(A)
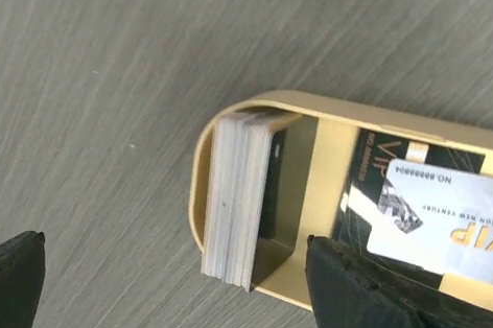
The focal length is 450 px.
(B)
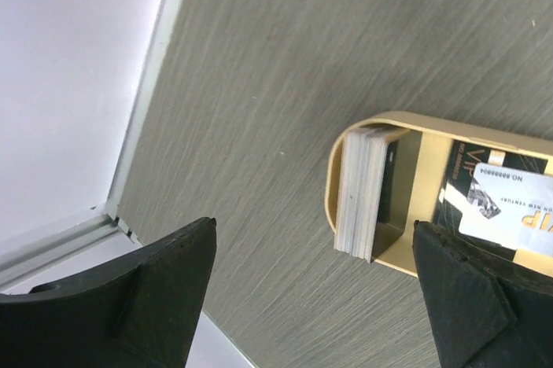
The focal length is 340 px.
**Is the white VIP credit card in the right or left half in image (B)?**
Right.

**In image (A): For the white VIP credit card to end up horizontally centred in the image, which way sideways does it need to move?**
Left.

